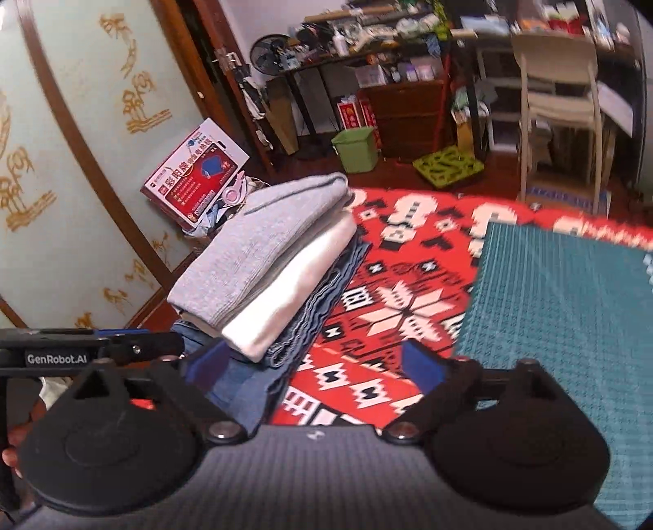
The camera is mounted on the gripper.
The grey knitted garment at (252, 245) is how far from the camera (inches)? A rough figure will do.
Approximately 13 inches.
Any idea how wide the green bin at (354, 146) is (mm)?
Approximately 236 millimetres.
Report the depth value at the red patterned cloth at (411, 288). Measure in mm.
Approximately 342 millimetres.
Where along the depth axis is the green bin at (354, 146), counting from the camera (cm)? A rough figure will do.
Approximately 167 centimetres.
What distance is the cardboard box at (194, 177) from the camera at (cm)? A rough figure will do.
Approximately 137 centimetres.
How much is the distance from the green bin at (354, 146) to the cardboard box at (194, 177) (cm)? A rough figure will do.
Approximately 92 centimetres.
